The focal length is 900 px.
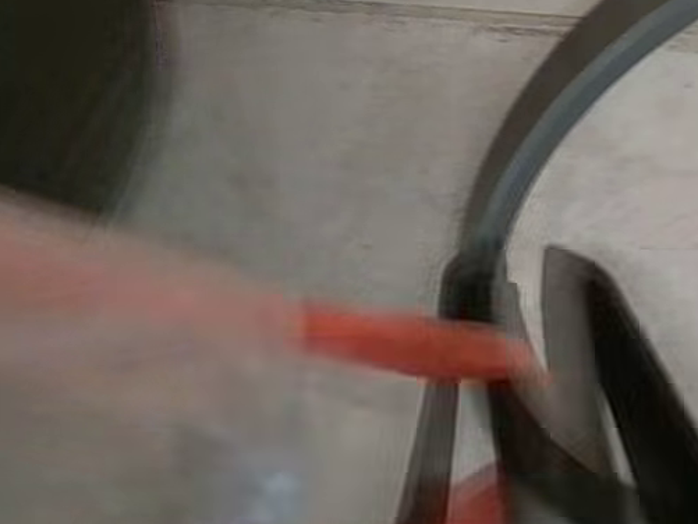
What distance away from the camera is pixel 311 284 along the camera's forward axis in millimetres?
296

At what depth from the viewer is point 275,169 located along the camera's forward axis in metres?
0.27

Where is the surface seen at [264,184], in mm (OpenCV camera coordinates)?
(-24, -23, 276)

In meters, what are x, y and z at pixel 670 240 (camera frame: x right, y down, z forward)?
(0.100, -0.007, 0.267)

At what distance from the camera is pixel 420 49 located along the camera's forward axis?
24.6 centimetres

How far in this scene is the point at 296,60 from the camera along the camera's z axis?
253mm

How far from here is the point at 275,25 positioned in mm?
248

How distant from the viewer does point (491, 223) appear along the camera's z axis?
0.27 metres

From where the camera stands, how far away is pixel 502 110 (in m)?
0.25

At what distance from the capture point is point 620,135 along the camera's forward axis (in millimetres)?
250

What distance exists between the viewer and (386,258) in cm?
28.7

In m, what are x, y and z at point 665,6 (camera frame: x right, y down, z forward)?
(0.079, -0.064, 0.219)
